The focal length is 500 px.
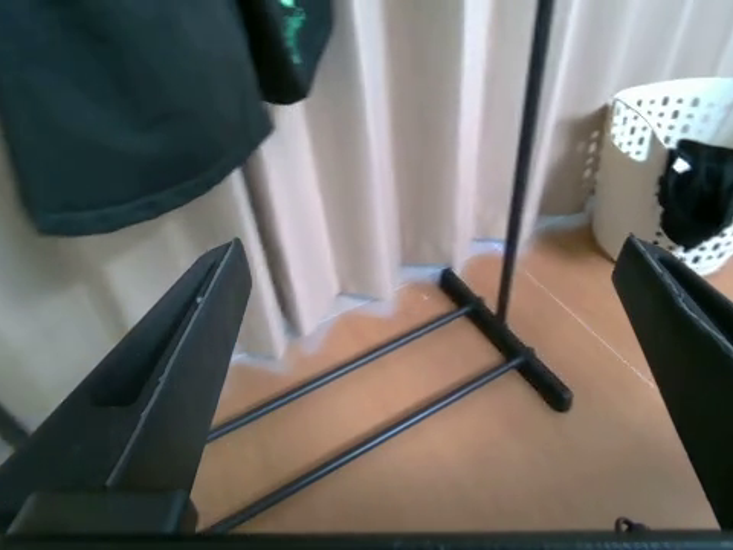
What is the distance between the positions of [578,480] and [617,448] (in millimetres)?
100

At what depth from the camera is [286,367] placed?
1.060 metres

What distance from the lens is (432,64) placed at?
2.787 ft

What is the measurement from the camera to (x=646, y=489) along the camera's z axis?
30.84 inches

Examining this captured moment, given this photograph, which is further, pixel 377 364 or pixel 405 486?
pixel 377 364

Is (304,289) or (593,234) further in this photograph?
(593,234)

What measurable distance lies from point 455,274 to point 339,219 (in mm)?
333

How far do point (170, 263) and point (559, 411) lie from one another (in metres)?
0.746

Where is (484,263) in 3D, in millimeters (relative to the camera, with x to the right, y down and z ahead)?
(298, -29, 1238)

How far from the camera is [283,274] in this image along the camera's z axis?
940 millimetres

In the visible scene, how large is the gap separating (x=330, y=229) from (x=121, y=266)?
0.380 metres

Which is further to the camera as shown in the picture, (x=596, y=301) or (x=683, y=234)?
(x=596, y=301)

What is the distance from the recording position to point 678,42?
1083mm

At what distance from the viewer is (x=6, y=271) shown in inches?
30.42

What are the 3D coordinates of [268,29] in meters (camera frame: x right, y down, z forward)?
(-0.109, -0.273, 0.562)

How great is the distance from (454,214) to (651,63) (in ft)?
1.913

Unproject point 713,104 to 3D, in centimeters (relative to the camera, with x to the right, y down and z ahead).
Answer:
(84.5, -41.5, 115.5)

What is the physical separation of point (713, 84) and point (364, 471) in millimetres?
1184

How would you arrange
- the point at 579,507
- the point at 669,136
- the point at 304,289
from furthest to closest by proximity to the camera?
the point at 669,136 → the point at 304,289 → the point at 579,507

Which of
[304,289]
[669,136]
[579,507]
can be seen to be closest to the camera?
[579,507]

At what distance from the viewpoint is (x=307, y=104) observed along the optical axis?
0.827 metres

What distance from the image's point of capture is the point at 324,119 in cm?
84.2

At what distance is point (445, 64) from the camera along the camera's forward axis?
84.4 cm
